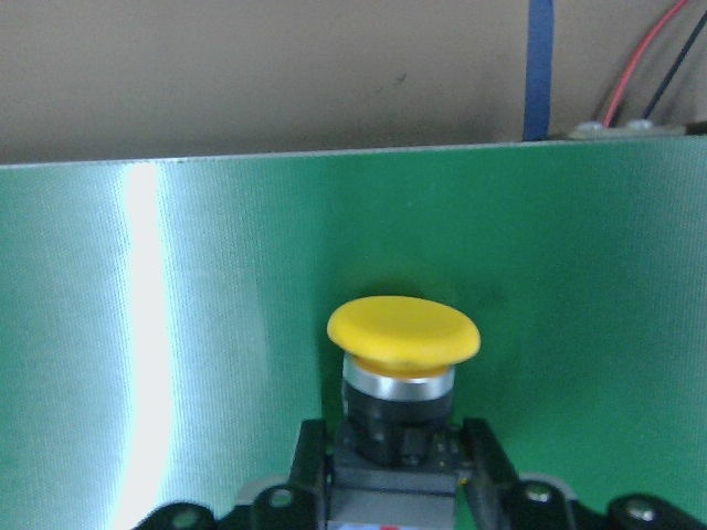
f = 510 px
- Does point x=359, y=509 or point x=446, y=179 sit farther from the camera?
- Point x=446, y=179
- depth check: point x=129, y=65 vs point x=143, y=513, which is farther
- Point x=129, y=65
- I'd like to know which is nearer the camera: point x=345, y=212 or point x=172, y=106.
- Point x=345, y=212
- Say the depth of point x=642, y=61. Report lengths in inches.
- ~8.1 inches
- How far is point x=172, y=106 away from point x=345, y=212, in inches?
- ~4.3 inches
- Between point x=446, y=179 and point x=143, y=513, how far is it, in inches?
- ~5.7 inches
- What is the direct line distance between point x=359, y=509 and point x=642, y=61, in inches?
- ~7.9 inches
